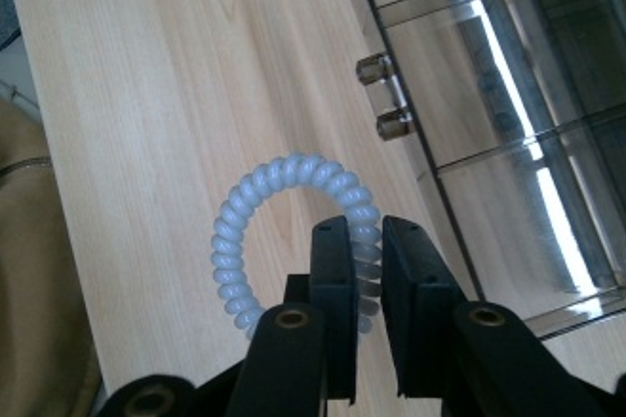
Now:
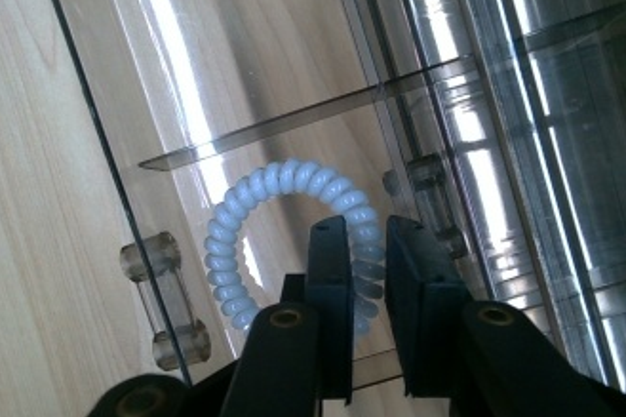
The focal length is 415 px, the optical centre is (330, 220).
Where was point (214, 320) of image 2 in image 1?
hidden
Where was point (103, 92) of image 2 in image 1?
[268, 35]
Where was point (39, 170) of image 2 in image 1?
[219, 89]
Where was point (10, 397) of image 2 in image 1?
[187, 265]
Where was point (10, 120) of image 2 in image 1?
[200, 55]
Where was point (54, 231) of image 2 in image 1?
[228, 133]
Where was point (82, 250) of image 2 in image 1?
[249, 148]
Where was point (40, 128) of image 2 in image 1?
[222, 60]
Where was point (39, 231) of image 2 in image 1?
[217, 134]
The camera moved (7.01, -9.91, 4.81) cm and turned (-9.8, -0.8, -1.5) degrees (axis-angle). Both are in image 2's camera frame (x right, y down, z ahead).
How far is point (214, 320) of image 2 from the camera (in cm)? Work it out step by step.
Match in image 1: hidden, so can't triangulate
Estimated depth ≈ 19.2 cm
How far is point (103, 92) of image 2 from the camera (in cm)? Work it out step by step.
Match in image 1: (268, 35)
Lens distortion: small
With the camera's turn undone = (268, 35) rotated by (9.8, 0.8, 1.5) degrees = (274, -59)
Shift in x = 274 − 103 = 171 px
Pixels from centre = 274 − 330 = -56 px
Depth = (focal length × move right − pixels from centre × move ahead) / shift = (415 × 7.01 − (-56) × 4.81) / 171 = (2909.15 − (-269.36)) / 171 = 3178.51 / 171 = 18.6 cm
